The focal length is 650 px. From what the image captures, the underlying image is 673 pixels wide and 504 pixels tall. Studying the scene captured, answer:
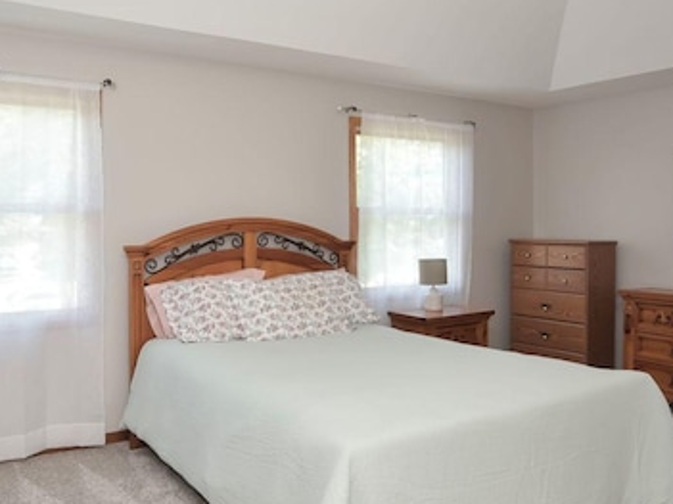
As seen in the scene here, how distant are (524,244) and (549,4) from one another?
195cm

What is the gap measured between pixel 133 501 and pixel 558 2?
13.2 ft

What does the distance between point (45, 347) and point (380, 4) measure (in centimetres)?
282

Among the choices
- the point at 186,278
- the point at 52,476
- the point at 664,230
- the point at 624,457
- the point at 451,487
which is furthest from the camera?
the point at 664,230

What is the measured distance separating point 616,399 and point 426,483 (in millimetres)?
1101

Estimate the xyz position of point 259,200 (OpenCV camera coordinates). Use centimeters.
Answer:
(-53, -36, 439)

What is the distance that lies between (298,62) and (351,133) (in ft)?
2.53

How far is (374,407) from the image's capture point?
2.39 m

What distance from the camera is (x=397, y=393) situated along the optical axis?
8.52 feet

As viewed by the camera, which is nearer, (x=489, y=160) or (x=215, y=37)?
(x=215, y=37)

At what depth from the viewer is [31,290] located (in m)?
3.55

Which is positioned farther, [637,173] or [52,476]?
[637,173]

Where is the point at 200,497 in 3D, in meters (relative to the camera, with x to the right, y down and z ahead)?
(-0.66, 1.18, 3.12)

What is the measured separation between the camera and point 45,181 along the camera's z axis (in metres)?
3.55

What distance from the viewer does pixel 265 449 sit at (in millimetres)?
2390

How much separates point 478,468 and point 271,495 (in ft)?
2.39

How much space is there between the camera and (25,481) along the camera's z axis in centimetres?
325

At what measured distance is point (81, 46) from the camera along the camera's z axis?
12.1 feet

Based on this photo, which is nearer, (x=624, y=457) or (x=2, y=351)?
(x=624, y=457)

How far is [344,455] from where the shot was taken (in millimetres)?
2028

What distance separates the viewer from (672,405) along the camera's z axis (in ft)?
15.8

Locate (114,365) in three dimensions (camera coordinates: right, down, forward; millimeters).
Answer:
(-1350, 682, 3880)

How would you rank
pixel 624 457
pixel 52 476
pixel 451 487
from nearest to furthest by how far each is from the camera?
pixel 451 487 → pixel 624 457 → pixel 52 476
